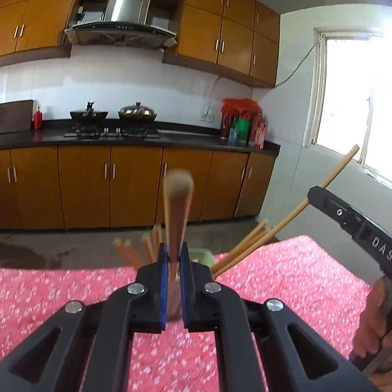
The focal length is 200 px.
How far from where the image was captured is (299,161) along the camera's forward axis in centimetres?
166.9

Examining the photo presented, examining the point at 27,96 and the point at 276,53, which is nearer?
the point at 27,96

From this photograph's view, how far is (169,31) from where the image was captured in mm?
1131

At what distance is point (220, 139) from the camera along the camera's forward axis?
1.99m

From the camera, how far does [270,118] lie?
1.95 metres

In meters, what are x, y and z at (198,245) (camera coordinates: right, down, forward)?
(0.024, 0.404, 1.612)

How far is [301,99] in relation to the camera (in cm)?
155.3

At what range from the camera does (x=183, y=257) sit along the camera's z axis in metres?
0.10

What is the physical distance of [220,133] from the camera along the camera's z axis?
2116 mm

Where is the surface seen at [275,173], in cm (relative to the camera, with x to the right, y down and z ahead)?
(81.8, -23.3, 194.7)

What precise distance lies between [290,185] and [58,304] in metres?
1.92

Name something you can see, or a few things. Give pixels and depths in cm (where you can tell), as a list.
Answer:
- green holder [202,256]: 35.3 cm
- red floral tablecloth [20,301]: 25.3 cm
- blurred wooden chopstick [178,208]

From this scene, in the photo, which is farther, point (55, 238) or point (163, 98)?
point (163, 98)

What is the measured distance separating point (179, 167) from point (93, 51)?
135.0 cm

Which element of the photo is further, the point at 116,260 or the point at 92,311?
the point at 116,260

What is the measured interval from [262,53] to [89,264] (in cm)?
239.0

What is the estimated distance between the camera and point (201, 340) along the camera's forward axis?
0.31m

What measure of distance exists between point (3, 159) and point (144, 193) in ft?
3.68
